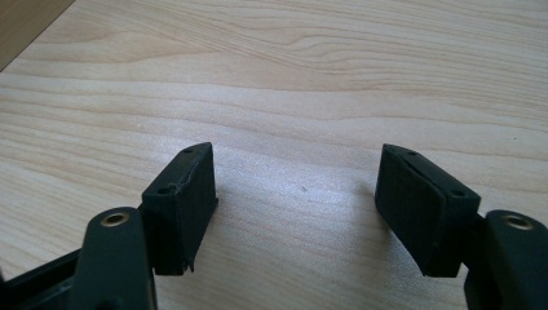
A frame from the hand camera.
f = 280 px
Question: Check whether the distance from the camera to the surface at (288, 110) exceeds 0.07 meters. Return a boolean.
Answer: True

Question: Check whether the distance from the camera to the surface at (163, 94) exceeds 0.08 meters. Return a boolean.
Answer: True

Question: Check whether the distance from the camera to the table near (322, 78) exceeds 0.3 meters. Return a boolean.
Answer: False

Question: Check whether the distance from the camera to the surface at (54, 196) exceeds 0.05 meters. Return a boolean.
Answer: True

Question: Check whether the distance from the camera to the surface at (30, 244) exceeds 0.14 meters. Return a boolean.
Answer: False

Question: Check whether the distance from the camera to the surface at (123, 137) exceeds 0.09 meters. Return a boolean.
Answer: True

